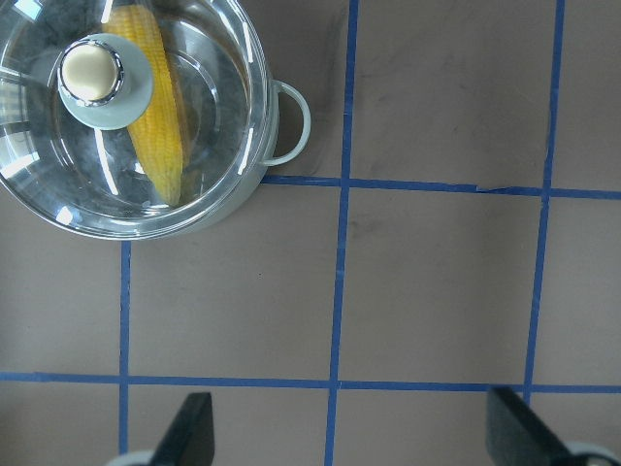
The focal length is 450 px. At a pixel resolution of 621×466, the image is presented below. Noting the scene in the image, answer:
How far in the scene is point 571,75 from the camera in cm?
51.1

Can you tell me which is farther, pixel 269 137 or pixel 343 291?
pixel 343 291

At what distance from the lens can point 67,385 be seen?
1.687 feet

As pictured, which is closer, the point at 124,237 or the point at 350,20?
the point at 124,237

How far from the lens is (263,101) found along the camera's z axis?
0.369m

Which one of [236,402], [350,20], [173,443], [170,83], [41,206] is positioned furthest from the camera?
[236,402]

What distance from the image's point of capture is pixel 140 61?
0.326 metres

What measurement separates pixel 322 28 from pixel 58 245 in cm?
37.9

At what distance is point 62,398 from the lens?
515 millimetres

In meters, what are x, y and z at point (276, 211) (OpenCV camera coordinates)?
(-0.046, -0.021, 0.508)

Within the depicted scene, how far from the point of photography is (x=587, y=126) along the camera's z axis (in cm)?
51.8

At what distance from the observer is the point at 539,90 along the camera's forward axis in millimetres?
511

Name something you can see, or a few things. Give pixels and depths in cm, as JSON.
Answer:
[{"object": "lid", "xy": [96, 73], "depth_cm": 29.9}]

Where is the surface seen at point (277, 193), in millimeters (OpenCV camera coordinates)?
(-43, -41, 506)

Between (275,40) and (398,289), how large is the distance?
313 mm

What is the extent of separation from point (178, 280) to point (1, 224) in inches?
7.99

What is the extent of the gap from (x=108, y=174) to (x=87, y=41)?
0.142 meters

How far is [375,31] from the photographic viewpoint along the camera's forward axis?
49.5cm
